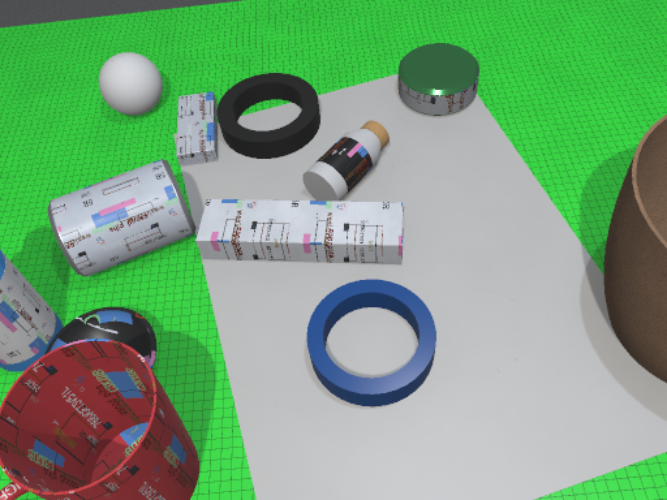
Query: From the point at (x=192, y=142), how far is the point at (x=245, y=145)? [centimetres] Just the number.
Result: 5.7
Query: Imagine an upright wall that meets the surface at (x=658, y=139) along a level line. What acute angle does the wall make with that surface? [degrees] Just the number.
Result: 1
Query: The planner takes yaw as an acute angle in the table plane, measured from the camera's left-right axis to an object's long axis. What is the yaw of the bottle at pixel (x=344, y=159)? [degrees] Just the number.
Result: 52
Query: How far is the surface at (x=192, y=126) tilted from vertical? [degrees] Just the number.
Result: 90
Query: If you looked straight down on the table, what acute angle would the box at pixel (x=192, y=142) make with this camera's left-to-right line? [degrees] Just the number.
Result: 83
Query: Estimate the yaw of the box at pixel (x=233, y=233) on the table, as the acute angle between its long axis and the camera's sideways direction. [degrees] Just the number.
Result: 5
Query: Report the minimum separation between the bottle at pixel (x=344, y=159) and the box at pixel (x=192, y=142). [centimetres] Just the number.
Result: 10.7
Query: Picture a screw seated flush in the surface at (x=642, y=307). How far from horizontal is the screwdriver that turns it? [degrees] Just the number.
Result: 6
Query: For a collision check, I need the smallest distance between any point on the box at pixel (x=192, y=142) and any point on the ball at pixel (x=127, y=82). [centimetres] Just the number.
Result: 1.9
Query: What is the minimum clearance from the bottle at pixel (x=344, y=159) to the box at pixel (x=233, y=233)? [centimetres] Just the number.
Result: 0.9
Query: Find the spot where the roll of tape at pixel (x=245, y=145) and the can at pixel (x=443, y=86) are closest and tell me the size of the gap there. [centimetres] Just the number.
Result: 8.9
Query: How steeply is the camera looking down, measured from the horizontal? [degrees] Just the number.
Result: 54
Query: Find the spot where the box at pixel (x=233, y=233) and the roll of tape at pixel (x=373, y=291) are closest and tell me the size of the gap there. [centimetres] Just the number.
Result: 3.2
